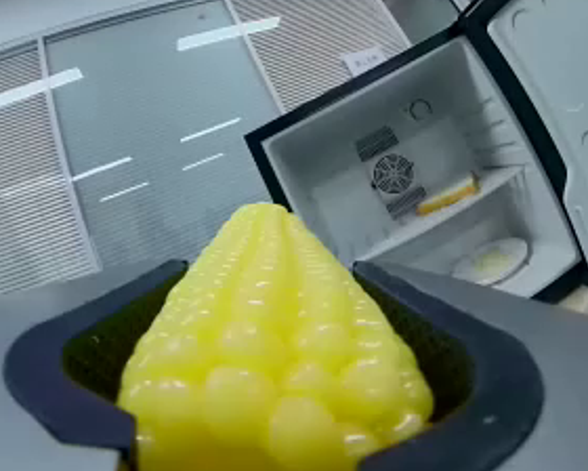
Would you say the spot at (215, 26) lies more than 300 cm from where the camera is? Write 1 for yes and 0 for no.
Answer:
0
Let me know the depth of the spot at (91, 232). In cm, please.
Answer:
129.7 cm or so.
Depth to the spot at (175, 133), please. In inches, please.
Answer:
55.7 in.
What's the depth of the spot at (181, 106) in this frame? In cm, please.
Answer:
I'd say 142.8 cm.
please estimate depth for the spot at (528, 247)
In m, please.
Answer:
I'd estimate 0.550 m.
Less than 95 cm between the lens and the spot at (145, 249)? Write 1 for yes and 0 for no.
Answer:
0
